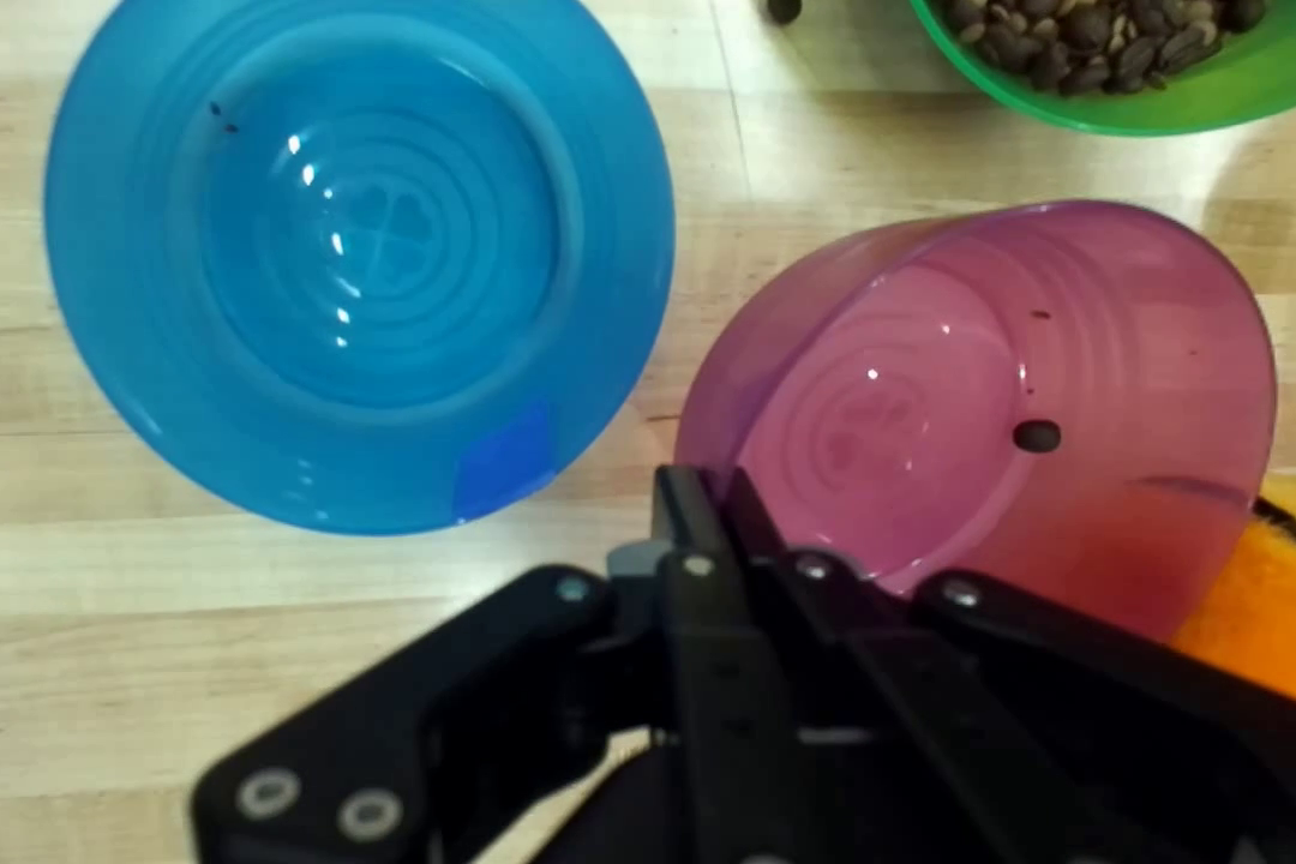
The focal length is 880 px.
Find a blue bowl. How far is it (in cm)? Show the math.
Position in the image: (363, 208)
Endpoints: (51, 267), (671, 267)
Span in the image = 671 − 51 = 620 px
Actual span ≈ 14.3 cm
Depth = focal length × actual span ÷ span in the image = 880 × 14.3 ÷ 620 = 20.3 cm
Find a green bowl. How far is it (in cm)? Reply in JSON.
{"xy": [1253, 79], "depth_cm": 20.8}
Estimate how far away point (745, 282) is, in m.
0.229
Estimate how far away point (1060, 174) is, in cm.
23.1
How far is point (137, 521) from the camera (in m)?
0.226
